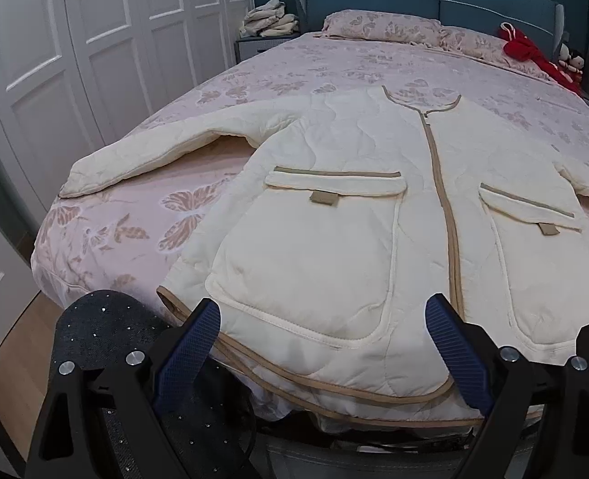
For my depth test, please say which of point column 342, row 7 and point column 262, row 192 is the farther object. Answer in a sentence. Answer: When point column 342, row 7 and point column 262, row 192 are compared by camera distance, the farther is point column 342, row 7.
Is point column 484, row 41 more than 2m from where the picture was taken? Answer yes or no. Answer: No
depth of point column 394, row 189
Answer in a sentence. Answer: Point column 394, row 189 appears at a camera distance of 0.294m.
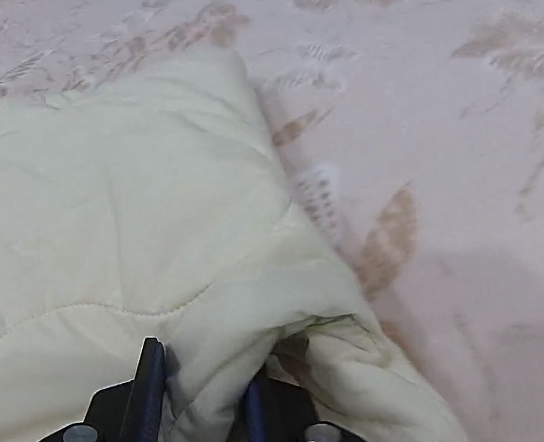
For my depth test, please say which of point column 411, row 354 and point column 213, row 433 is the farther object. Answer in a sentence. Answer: When point column 411, row 354 and point column 213, row 433 are compared by camera distance, the farther is point column 411, row 354.
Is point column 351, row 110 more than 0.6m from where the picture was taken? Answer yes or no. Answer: No
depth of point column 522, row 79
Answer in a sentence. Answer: Point column 522, row 79 appears at a camera distance of 0.240m.
